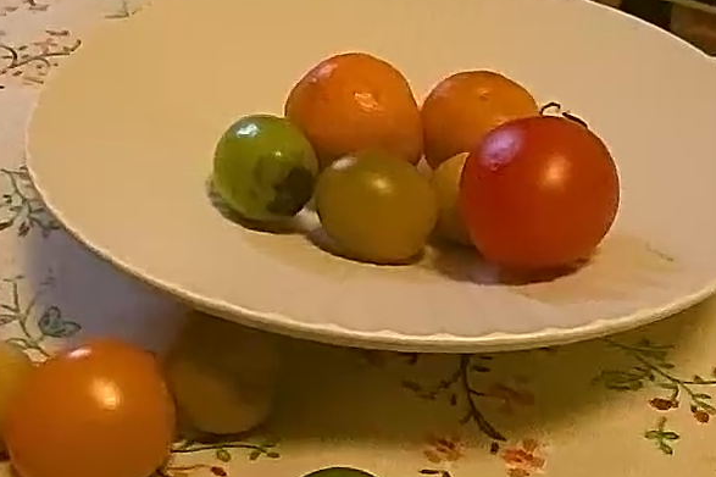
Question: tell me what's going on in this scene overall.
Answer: a pale plate holds a small group of round, tomato-like fruits in different colours, from green to orange to bright red. a few more sit below the plate's edge on a light cloth with a floral pattern. the lighting is warm and yellowish.

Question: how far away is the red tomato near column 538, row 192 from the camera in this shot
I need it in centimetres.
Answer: Approx. 20 centimeters.

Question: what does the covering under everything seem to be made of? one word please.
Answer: fabric

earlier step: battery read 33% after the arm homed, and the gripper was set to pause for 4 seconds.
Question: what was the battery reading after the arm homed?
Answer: the battery read 33% after the arm homed.

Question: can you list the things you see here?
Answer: there's a pale plate, several round tomato-like fruits in red, orange and green, and a flowery tablecloth.

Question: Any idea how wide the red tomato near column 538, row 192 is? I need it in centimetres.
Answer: Approx. 4 centimeters.

